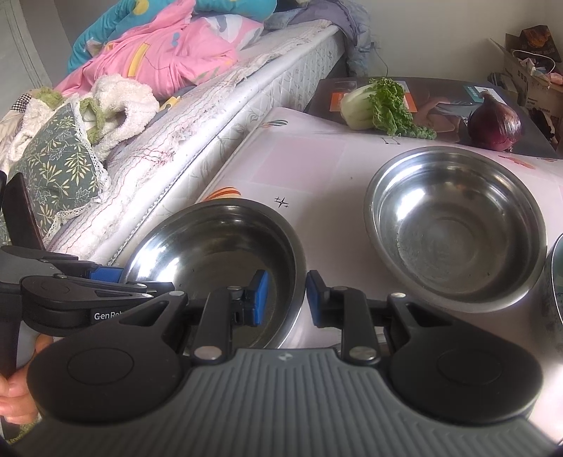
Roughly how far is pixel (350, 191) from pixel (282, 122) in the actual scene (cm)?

roughly 22.0 centimetres

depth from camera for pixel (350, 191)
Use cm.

roughly 27.6 centimetres

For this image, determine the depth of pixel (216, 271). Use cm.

roughly 20.0 centimetres

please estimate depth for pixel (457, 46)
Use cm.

roughly 103.6 centimetres

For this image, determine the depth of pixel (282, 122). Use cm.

roughly 43.4 centimetres

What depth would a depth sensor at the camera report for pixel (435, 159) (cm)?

roughly 21.9 centimetres

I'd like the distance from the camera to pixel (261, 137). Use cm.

roughly 40.2 centimetres

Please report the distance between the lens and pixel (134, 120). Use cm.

roughly 40.4 centimetres

